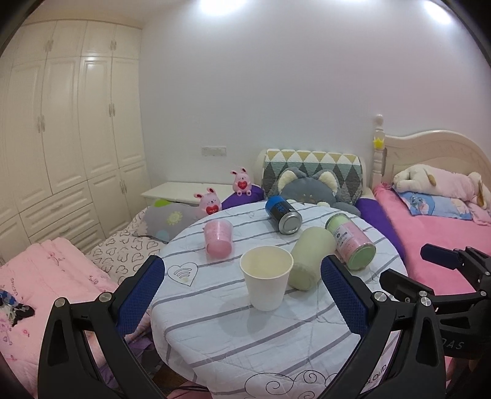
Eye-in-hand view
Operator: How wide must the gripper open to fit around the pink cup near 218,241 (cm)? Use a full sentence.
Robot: The estimated width of the pink cup near 218,241 is 5.7 cm.
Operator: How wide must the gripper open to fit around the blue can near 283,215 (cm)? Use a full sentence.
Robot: The estimated width of the blue can near 283,215 is 5.6 cm.
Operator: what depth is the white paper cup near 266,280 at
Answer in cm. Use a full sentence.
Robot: From the lens, the white paper cup near 266,280 is about 21.4 cm away.
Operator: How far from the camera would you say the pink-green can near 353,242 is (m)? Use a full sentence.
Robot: The pink-green can near 353,242 lies at roughly 0.300 m from the camera.
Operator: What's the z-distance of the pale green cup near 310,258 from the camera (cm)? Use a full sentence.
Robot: From where the picture was taken, the pale green cup near 310,258 is about 27.7 cm away.
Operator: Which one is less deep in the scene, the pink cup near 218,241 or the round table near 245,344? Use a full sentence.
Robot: Of the pink cup near 218,241 and the round table near 245,344, the camera is closer to the round table.
